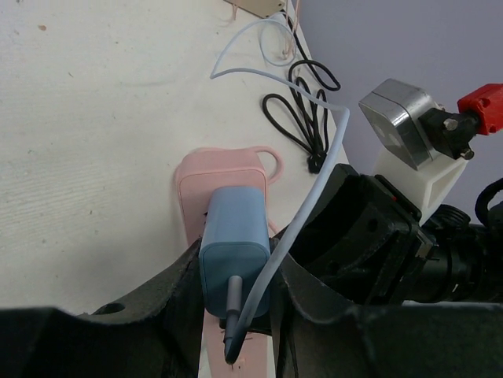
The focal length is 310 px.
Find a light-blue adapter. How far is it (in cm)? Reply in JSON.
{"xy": [234, 252], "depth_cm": 10.9}
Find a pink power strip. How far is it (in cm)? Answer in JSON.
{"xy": [207, 169], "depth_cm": 14.6}
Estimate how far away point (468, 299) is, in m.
0.204
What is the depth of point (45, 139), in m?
0.269
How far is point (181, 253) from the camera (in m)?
0.340
